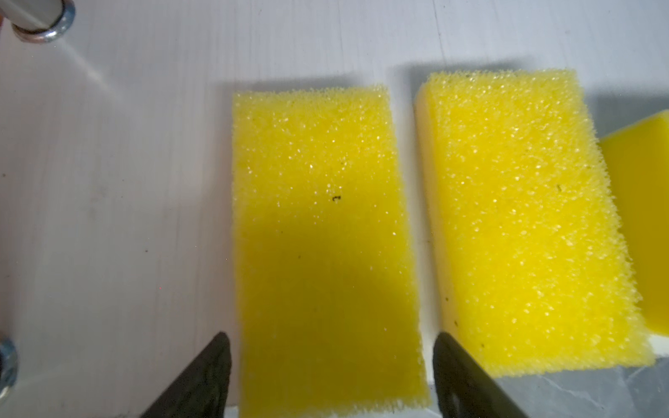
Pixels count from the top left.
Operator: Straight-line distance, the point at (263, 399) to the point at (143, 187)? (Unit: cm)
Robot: ~9.9 cm
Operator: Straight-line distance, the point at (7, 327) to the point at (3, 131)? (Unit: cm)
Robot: ~8.5 cm
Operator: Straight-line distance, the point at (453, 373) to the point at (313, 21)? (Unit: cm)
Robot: ~16.2 cm
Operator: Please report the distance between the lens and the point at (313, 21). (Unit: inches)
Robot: ~5.9 in
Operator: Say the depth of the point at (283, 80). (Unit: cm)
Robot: ~14.2 cm
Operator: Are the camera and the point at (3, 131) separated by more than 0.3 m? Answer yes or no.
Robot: no
